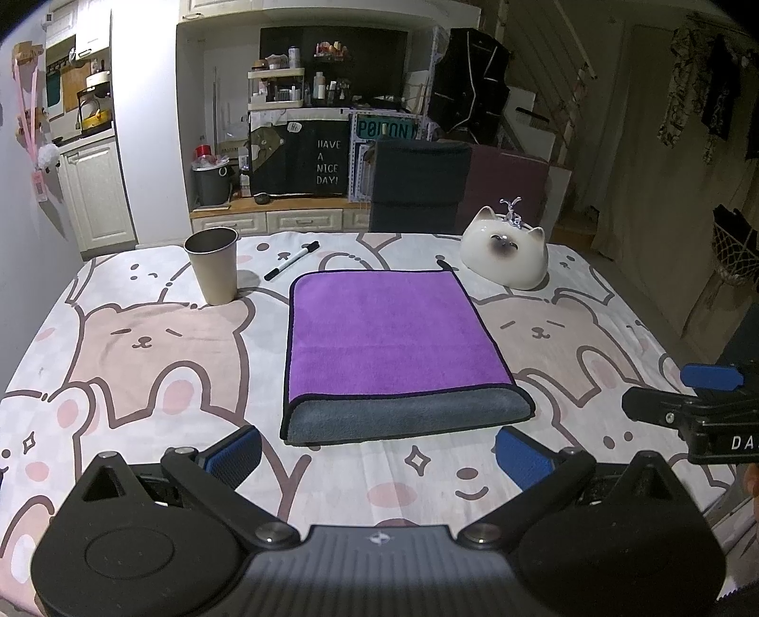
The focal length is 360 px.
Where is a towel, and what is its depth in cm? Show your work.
Location: (396, 332)
Edge pixels: (285, 362), (495, 342)
Apparent size = √((495 - 285)² + (362 - 342)²) = 211 px
True size ≈ 29.5 cm
Depth = focal length × true size / apparent size = 360 × 29.5 / 211 = 50.3 cm
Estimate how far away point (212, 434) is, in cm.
35.4
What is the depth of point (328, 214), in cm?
209.0
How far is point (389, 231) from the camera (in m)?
1.354
